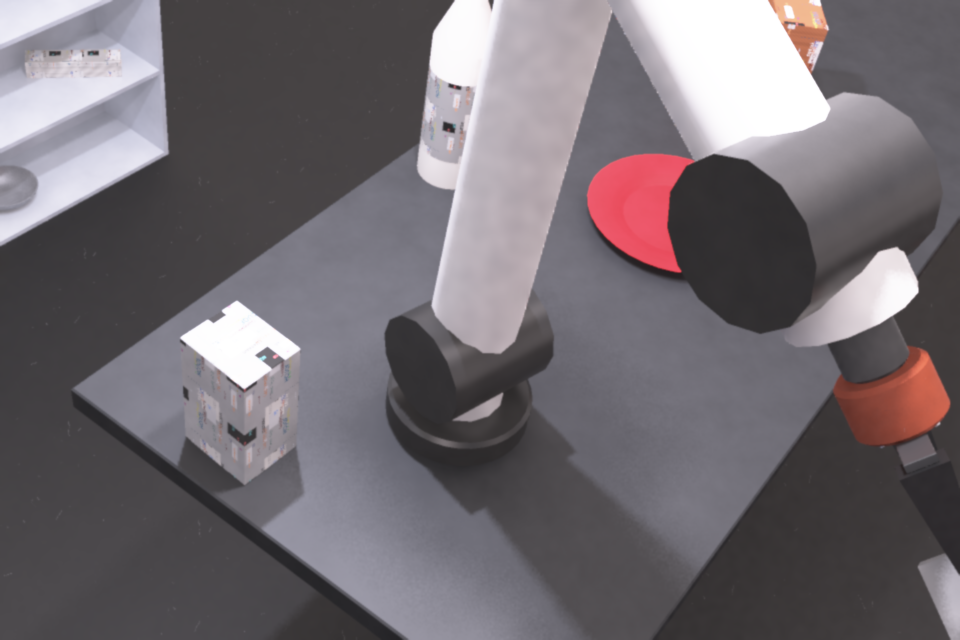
[request] I want the one farther from the camera, the box at pixel (240, 391) or the spot at pixel (189, 501).
[reply] The spot at pixel (189, 501) lies farther out.
[request] Next: the spot at pixel (288, 397) or the spot at pixel (744, 166), which is closer to the camera?
[reply] Should be the spot at pixel (744, 166).
[request] Which is nearer to the camera, would you say: the spot at pixel (509, 405) or the spot at pixel (951, 221)?
[reply] the spot at pixel (509, 405)
[request] is the spot at pixel (500, 427) closer than 0.8 m to the camera
Answer yes or no.
[reply] no
